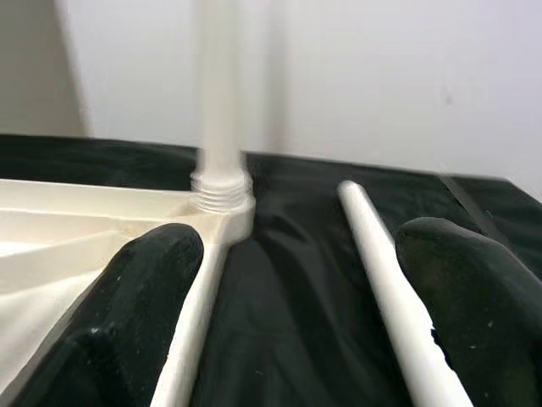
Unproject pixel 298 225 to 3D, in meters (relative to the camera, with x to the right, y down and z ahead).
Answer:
(0.035, 0.034, 0.417)

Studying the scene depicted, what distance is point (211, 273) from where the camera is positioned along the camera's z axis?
11.90 inches

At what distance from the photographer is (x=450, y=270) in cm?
7.5

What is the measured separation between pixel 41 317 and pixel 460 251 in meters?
0.314

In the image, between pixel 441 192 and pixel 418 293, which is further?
pixel 441 192

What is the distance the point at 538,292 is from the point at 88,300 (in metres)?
0.079

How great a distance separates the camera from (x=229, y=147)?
0.363 metres

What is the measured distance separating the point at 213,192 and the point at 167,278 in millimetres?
286

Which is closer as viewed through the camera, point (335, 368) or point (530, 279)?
point (530, 279)

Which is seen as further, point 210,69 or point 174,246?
point 210,69

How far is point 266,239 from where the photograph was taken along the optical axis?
0.393m

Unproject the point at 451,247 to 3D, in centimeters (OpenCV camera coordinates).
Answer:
(4.1, 1.1, 7.7)

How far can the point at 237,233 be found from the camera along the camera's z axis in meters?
0.382

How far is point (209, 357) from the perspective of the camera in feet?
0.819

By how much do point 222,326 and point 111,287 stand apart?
9.02 inches

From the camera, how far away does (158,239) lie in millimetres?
81

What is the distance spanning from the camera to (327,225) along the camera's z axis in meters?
0.419
